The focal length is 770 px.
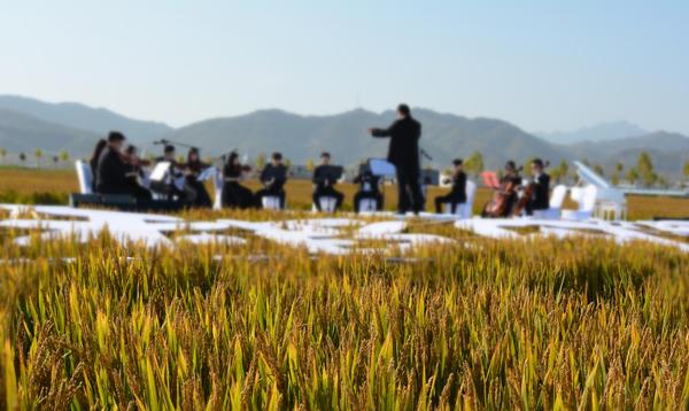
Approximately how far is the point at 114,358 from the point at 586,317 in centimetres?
122

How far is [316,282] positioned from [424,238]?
316 cm

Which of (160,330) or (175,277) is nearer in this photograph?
(160,330)

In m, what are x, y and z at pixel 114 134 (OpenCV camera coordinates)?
(-3.19, -0.98, 10.66)

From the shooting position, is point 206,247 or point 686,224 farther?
point 686,224

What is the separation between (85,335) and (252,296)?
0.70m

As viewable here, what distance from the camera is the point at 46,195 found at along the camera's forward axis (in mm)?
18219

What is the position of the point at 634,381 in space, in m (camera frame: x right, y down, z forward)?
(0.60, 0.37, 1.60)

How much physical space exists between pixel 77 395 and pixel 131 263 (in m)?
1.28

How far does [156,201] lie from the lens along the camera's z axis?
10711mm

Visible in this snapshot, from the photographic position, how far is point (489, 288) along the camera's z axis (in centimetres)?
247

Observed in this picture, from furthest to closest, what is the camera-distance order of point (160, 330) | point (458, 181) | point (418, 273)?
point (458, 181) > point (418, 273) > point (160, 330)

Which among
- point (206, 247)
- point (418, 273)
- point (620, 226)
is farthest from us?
point (620, 226)

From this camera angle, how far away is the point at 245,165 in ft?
46.9

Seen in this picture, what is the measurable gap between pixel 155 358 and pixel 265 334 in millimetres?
359

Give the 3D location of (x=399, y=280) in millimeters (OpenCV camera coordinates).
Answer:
(177, 244, 2494)

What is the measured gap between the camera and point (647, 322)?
220cm

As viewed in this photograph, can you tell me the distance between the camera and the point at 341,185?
5891 centimetres

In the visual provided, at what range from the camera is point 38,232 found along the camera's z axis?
5246mm

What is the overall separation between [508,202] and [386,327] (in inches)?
454

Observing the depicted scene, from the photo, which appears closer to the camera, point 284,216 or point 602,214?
point 284,216

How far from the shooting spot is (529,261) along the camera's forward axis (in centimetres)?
353

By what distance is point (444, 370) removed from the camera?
1.73 meters
